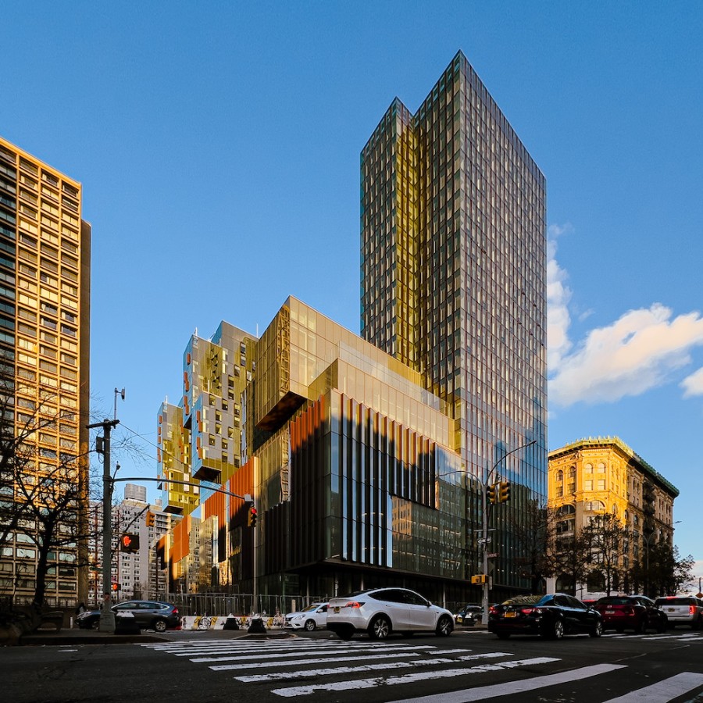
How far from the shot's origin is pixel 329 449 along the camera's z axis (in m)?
56.4

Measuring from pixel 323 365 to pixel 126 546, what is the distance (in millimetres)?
39599

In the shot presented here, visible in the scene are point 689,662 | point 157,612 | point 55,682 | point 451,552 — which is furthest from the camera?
point 451,552

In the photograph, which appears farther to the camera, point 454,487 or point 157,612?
point 454,487

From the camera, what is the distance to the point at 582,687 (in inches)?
382

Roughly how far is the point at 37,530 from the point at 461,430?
47790mm

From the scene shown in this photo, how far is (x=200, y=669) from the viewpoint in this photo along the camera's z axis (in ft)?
35.0

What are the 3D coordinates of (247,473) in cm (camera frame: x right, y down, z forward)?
(-1082, 1268, 7694)

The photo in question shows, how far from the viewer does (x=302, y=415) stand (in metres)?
62.9

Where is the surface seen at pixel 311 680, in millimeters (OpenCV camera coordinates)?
(-510, 4175, 9406)

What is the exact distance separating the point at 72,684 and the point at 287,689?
2.64m

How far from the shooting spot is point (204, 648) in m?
15.5

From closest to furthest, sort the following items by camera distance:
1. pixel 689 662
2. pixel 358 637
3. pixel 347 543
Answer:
pixel 689 662, pixel 358 637, pixel 347 543

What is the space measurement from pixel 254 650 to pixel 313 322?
173 ft

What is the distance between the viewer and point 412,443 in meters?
68.1

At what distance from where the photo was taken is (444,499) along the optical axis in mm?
73062

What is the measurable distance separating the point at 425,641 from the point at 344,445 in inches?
1567

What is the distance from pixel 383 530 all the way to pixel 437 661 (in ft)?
163

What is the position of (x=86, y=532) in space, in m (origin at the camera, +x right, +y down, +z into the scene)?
(-17.64, 12.03, 49.34)

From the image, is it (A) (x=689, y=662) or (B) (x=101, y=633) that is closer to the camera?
(A) (x=689, y=662)

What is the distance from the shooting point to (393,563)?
6200 cm

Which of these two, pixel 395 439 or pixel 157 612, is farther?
pixel 395 439

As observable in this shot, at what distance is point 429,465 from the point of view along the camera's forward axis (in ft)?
230
